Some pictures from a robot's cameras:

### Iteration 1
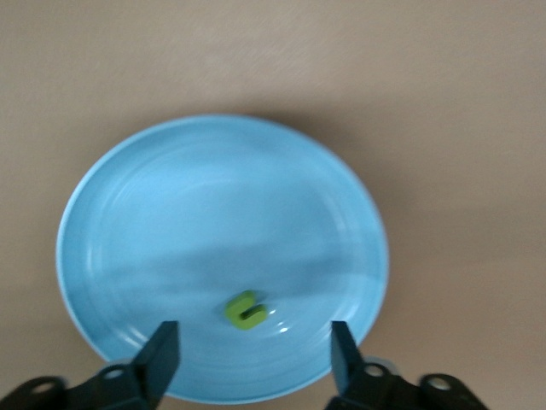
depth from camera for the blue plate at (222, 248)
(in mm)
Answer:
215 millimeters

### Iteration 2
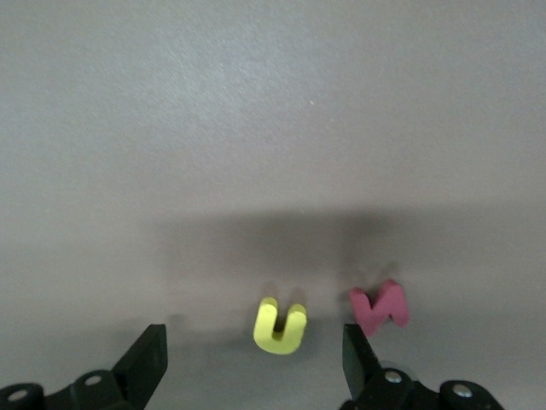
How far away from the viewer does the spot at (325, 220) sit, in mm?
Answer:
158 millimeters
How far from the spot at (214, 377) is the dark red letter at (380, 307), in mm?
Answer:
92 millimeters
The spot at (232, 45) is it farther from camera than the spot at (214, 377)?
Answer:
No
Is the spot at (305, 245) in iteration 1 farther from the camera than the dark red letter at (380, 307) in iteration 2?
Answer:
Yes
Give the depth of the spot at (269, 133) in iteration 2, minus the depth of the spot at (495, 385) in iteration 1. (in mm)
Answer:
-126 millimeters

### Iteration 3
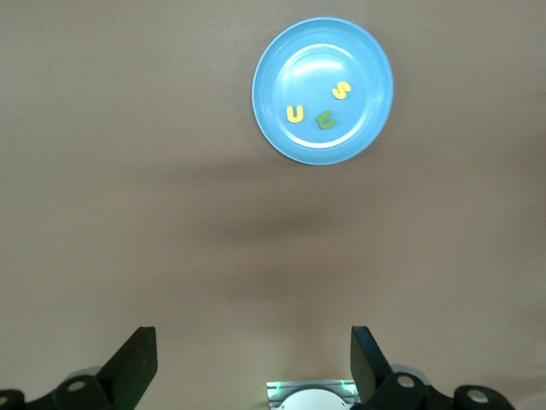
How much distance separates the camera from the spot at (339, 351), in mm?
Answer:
643 millimeters
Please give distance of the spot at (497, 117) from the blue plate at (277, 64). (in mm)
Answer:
345 millimeters

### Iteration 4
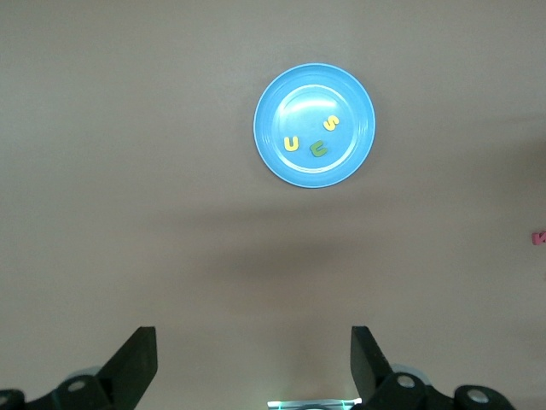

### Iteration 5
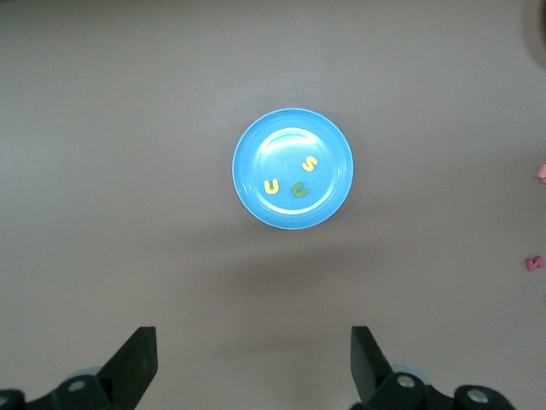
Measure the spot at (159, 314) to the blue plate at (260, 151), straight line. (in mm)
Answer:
353 millimeters
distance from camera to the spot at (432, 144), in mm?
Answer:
554 millimeters

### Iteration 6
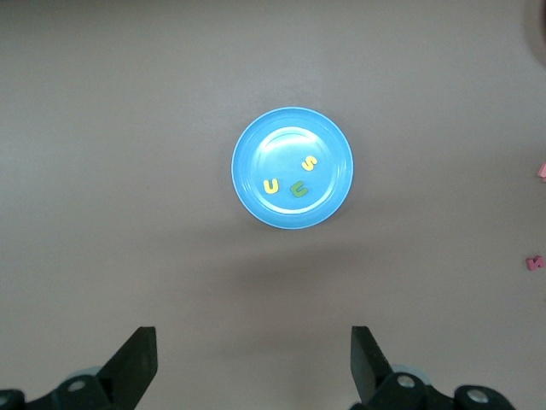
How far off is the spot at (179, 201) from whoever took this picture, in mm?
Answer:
573 millimeters
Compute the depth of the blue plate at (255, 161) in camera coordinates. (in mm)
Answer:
552 millimeters
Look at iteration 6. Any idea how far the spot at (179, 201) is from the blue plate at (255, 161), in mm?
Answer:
149 millimeters
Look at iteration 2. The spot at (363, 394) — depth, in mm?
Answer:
96 millimeters
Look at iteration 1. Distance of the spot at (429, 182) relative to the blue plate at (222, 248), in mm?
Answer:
142 millimeters
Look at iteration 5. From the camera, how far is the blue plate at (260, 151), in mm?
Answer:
553 millimeters
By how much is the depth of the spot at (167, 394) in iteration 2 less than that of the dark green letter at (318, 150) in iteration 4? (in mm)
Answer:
389 millimeters
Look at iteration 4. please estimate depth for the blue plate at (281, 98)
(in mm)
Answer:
541 millimeters
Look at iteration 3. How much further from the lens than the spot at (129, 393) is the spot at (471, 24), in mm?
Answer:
335 millimeters
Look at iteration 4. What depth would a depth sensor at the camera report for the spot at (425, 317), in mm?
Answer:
635 millimeters
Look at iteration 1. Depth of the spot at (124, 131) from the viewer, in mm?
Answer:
194 millimeters
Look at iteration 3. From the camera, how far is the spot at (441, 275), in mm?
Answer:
589 millimeters
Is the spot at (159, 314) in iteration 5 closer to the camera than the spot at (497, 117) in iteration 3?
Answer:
No
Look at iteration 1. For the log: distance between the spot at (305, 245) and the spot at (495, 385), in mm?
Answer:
218 millimeters
